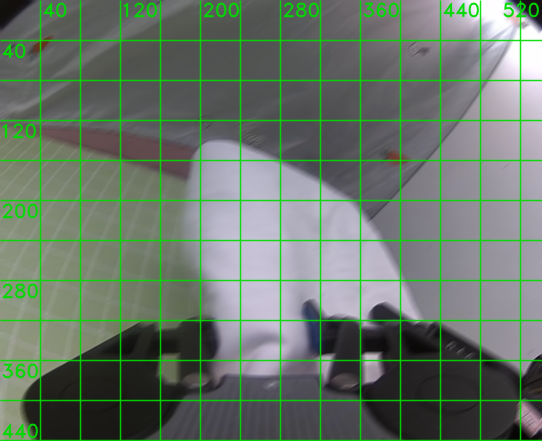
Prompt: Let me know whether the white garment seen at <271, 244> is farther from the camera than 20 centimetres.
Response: No.

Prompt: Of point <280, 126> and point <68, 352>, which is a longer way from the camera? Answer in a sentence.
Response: Point <280, 126> is farther.

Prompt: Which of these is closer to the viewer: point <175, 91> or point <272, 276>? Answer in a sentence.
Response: The nearer one is point <272, 276>.

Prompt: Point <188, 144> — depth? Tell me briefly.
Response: 48.5 centimetres.

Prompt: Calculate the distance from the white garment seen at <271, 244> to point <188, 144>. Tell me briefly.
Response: roughly 44.3 centimetres

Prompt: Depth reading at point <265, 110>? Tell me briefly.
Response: About 45.6 centimetres from the camera.

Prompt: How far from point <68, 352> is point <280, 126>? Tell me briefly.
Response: roughly 53.2 centimetres

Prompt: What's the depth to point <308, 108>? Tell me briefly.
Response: Looks like 45.4 centimetres.

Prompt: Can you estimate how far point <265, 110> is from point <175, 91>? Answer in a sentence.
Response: It comes to 18.5 centimetres.

